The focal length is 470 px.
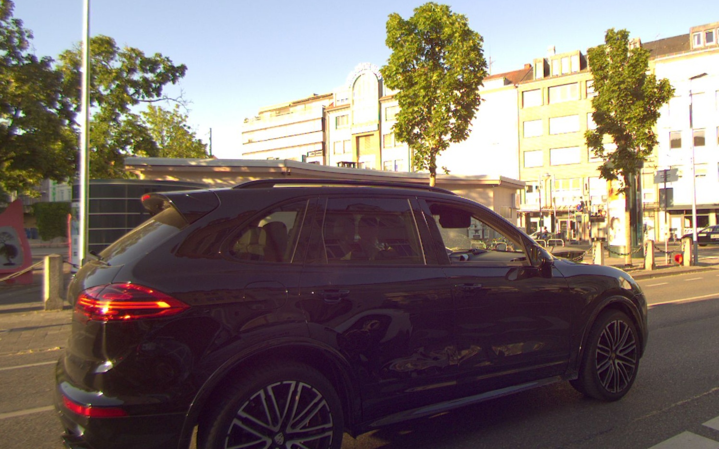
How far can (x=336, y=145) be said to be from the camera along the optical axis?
214ft

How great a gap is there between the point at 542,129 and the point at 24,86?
151ft

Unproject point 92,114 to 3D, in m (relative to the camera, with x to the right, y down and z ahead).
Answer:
(-12.17, -4.86, 22.51)

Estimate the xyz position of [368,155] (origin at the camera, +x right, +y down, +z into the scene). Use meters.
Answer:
(1.24, -8.65, 61.71)

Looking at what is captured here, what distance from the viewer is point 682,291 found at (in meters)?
9.84

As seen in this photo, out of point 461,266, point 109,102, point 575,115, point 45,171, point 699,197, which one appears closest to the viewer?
point 461,266

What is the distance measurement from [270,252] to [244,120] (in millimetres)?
76561

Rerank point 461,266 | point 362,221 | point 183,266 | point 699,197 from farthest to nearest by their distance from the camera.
point 699,197, point 461,266, point 362,221, point 183,266

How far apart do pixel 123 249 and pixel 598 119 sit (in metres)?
17.8

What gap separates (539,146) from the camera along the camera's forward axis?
160 feet

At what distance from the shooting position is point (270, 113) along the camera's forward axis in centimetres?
7248

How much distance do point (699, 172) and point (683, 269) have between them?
32100 millimetres

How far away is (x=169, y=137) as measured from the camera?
106 ft

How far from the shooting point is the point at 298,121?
68.9m

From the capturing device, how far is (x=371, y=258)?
9.63 feet

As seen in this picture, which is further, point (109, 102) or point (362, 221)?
point (109, 102)

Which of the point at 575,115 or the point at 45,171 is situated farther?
the point at 575,115

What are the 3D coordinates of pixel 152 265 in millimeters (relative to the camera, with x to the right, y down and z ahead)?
(-995, 186, 2367)

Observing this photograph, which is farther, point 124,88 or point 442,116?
point 124,88

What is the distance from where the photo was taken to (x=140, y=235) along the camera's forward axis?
2.39m

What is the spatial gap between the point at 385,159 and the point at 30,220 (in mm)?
44382

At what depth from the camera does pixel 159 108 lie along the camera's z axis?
33.8 meters

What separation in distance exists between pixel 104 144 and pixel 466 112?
18420mm
